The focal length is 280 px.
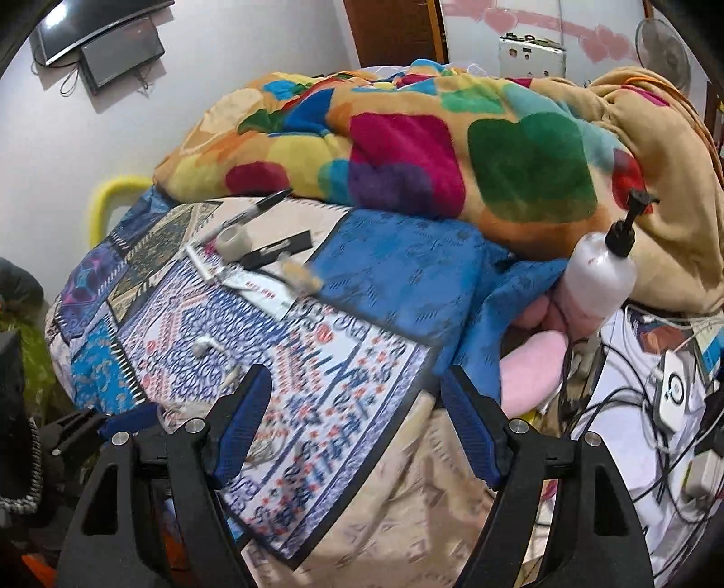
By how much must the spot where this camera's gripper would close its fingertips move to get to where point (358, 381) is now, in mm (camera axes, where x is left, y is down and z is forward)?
(-2, 15, 43)

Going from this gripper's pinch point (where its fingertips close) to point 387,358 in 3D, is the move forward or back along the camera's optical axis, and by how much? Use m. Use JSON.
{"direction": "forward", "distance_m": 0.048}

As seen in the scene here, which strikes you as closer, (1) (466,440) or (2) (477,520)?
(1) (466,440)

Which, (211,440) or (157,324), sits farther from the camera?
(157,324)

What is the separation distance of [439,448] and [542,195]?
24.9cm

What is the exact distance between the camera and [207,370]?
20.4 cm

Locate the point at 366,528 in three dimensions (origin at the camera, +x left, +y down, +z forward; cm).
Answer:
(-0.7, 12.9, 11.9)

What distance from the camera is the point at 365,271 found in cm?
22.5

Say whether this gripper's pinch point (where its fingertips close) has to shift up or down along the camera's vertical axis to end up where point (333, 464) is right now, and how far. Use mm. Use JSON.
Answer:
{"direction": "down", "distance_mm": 61}

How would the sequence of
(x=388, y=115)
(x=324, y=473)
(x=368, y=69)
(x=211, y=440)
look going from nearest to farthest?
(x=211, y=440), (x=324, y=473), (x=388, y=115), (x=368, y=69)

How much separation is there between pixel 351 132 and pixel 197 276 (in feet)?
0.863

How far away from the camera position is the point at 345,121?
1.069 ft

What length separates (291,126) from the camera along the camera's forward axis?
16.23 inches

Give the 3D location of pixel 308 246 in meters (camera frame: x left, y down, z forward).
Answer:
(0.042, -0.050, 0.256)

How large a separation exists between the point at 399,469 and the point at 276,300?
158 millimetres

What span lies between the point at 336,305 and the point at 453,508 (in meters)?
0.174

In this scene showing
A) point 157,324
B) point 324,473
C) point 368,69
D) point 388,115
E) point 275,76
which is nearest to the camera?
point 324,473

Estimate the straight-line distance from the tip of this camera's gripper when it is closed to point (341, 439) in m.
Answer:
0.053

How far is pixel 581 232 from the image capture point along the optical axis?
208 millimetres

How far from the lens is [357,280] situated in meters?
0.221

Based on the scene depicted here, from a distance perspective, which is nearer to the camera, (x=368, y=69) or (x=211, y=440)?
(x=211, y=440)

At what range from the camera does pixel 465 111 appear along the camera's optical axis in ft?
0.846

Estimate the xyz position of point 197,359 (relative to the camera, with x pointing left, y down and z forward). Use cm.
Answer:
(13.5, 5.2, 21.2)

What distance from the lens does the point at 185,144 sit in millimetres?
542

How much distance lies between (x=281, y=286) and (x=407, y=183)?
169 mm

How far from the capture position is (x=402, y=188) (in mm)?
283

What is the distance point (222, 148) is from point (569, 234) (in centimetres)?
54.9
